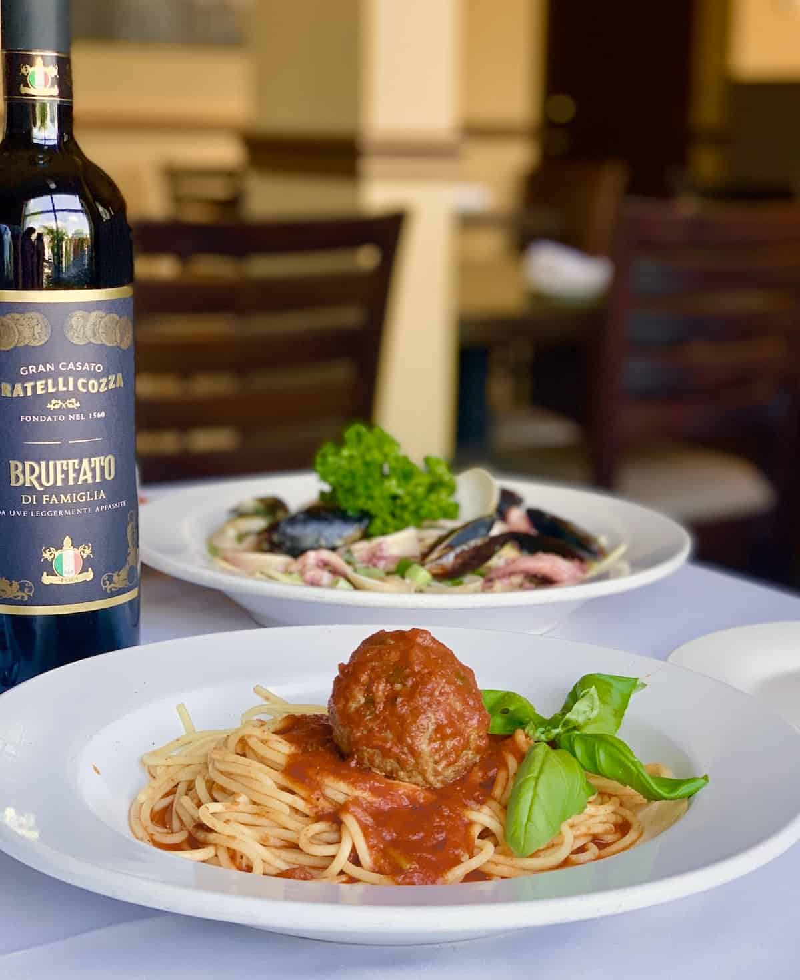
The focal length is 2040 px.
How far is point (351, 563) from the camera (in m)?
1.067
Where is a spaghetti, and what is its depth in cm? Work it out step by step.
Pixel: (353, 809)
Opposite edges: (145, 789), (639, 836)
Size in the image = sqrt((639 - 145)**2 + (836 - 789)**2) = 496 px
Physical size ~ 18.0 cm
Distance from the camera = focal length * physical size / size in the image = 2040 * 18.0 / 496 = 74.0 cm
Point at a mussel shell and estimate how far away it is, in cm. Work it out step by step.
Pixel: (493, 545)
Opposite edges: (425, 563), (583, 549)
Size in the image = sqrt((583 - 425)**2 + (563 - 549)**2) = 159 px
Physical size ~ 8.3 cm
Distance from the camera = focal length * physical size / size in the image = 2040 * 8.3 / 159 = 106.5 cm
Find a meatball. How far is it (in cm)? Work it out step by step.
Pixel: (409, 709)
Opposite edges: (350, 657), (474, 765)
Size in the image = sqrt((474 - 350)**2 + (765 - 657)**2) = 164 px
Physical size ~ 6.0 cm
Distance from the camera = focal length * physical size / size in the image = 2040 * 6.0 / 164 = 74.6 cm
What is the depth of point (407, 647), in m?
0.757
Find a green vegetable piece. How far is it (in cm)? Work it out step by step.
Pixel: (624, 767)
Opposite edges: (559, 737), (692, 794)
Size in the image = sqrt((692 - 559)**2 + (794 - 737)**2) = 145 px
Physical size ~ 5.2 cm
Distance from the camera = focal length * physical size / size in the image = 2040 * 5.2 / 145 = 73.2 cm
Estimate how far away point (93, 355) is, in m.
0.851
